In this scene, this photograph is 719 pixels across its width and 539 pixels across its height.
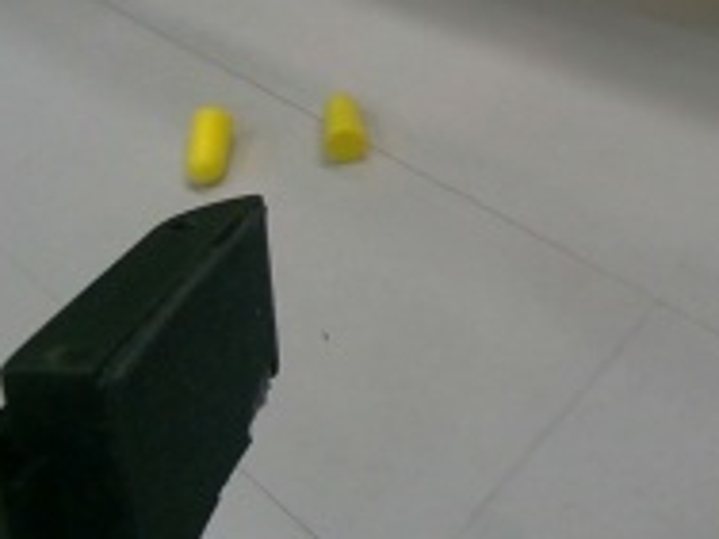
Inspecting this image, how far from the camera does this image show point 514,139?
248mm

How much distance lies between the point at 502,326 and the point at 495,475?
0.039 m

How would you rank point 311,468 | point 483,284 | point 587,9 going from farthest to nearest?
1. point 587,9
2. point 483,284
3. point 311,468

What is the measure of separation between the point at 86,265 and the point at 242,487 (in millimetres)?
90

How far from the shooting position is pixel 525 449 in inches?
7.17

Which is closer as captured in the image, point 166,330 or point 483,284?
point 166,330

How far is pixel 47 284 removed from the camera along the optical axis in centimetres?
24.6

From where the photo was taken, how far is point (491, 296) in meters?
0.211

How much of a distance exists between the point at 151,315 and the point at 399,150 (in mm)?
184

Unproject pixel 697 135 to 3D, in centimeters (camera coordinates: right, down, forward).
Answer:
(10.0, -4.0, 23.3)

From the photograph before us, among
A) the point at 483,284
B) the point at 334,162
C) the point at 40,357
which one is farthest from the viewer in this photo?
the point at 334,162

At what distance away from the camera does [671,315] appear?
0.196m

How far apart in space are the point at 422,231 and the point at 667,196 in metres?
0.069

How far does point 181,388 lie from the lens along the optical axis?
80 mm

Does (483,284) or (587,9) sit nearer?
(483,284)

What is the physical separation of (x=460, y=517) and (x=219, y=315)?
10.7 centimetres

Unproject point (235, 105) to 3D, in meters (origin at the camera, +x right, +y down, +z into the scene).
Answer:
(-0.040, -0.055, 0.285)

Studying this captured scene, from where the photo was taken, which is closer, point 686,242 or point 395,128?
point 686,242

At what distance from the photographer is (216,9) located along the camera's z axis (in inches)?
12.96

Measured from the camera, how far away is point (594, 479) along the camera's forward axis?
0.570ft

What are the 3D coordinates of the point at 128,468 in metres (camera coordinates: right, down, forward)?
(-0.018, 0.016, 0.072)

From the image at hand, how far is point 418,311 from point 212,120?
0.307 ft

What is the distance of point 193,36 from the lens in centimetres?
31.9
